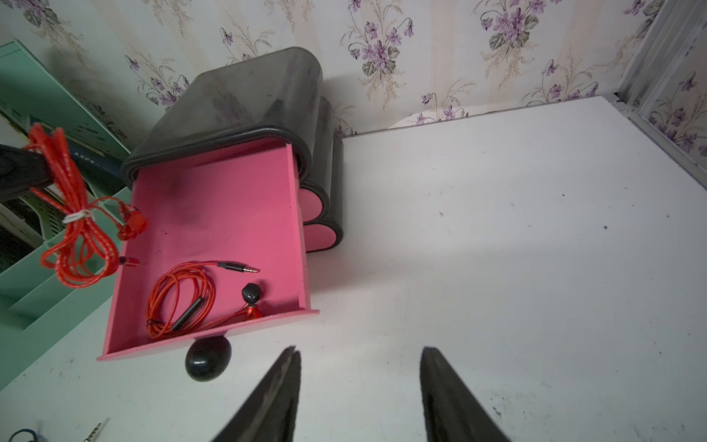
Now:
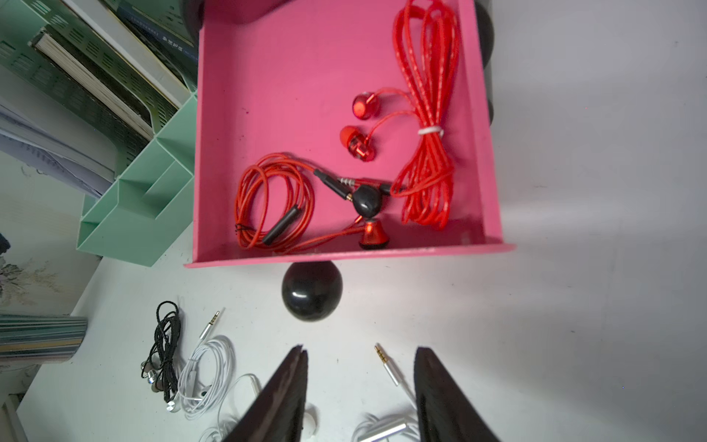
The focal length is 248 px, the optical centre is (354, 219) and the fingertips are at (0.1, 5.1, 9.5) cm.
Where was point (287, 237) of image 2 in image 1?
[192, 322]
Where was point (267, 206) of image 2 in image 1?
[178, 300]
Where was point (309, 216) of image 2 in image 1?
[211, 304]
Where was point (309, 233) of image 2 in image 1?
[209, 318]
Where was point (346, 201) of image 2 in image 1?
[238, 293]
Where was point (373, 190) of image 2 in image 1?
[255, 286]
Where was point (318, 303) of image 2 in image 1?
[212, 366]
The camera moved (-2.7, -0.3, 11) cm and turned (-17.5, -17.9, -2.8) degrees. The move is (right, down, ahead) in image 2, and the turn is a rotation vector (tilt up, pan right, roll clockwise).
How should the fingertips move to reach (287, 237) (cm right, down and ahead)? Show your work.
Same point in image 1: (192, 322)
Lens distortion: small
Corrected for the turn = (192, 322) rotated by (17.5, 17.9, 2.8) degrees = (291, 228)
Disparity in y = 228 - 237 = -9 px, too small to triangulate
Estimated depth ≈ 15.5 cm
Right of the camera = (x - centre x) * depth / focal length = (287 - 354) * 15.5 / 248 = -4.2 cm
Down from the camera = (y - centre y) * depth / focal length = (237 - 219) * 15.5 / 248 = 1.1 cm
Offset = (right, down, depth) - fingertips = (-4.2, 1.1, 15.5) - (0.1, 5.1, 9.5) = (-4.3, -4.0, 6.0) cm
Between the fingers? no
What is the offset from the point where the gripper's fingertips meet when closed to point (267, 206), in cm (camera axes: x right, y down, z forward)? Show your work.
Same point in image 1: (178, 300)
Lens distortion: small, but non-square pixels can throw off triangulation
Estimated depth ≈ 16.5 cm
Right of the camera = (x - centre x) * depth / focal length = (267 - 354) * 16.5 / 248 = -5.8 cm
Down from the camera = (y - centre y) * depth / focal length = (206 - 219) * 16.5 / 248 = -0.9 cm
Offset = (right, down, depth) - fingertips = (-5.8, -0.9, 16.5) - (0.1, 5.1, 9.5) = (-5.9, -6.0, 7.0) cm
Between the fingers? no
